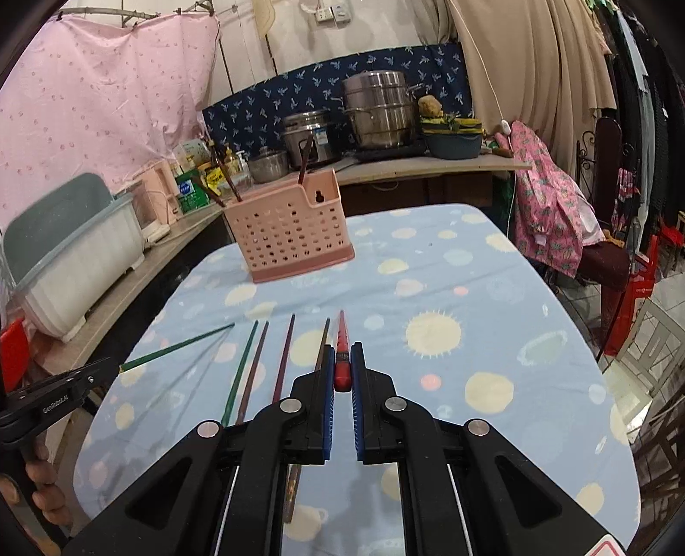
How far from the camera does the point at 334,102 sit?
1137mm

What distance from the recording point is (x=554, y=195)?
731 millimetres

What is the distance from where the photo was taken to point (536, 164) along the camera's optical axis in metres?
0.768

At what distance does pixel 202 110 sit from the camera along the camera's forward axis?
1.170 metres

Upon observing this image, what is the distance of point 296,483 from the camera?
17.1 centimetres

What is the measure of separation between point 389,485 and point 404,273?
28.1cm

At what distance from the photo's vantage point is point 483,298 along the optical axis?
0.976 feet

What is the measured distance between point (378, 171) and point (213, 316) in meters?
0.676

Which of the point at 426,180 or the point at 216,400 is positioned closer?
the point at 216,400

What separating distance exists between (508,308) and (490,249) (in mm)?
139

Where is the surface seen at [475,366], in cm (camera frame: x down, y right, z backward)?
(8.5, 12.9, -22.7)

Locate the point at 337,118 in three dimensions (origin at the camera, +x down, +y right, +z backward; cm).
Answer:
(-81.4, -2.6, -119.3)

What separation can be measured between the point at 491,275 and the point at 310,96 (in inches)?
50.10

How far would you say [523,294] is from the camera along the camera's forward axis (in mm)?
283

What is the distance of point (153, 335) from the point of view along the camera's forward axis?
1.286ft

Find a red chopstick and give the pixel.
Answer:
[342, 338]

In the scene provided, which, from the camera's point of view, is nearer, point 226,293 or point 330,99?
point 226,293

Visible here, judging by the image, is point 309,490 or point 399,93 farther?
point 399,93
